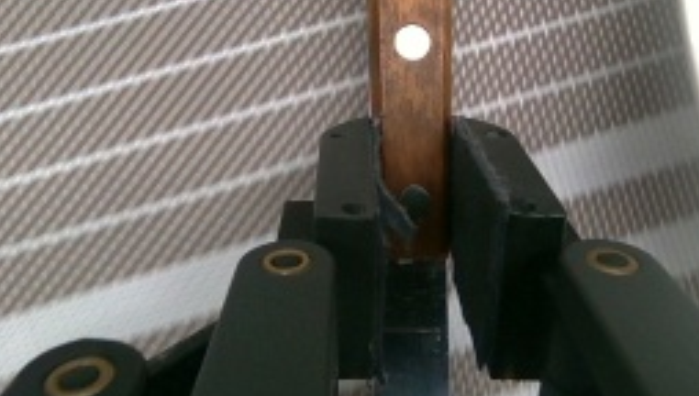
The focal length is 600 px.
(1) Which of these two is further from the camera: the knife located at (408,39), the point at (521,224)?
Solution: knife located at (408,39)
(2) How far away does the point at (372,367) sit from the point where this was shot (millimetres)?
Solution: 82
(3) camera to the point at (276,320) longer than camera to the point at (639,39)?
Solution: No
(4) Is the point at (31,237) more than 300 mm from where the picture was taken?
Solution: No
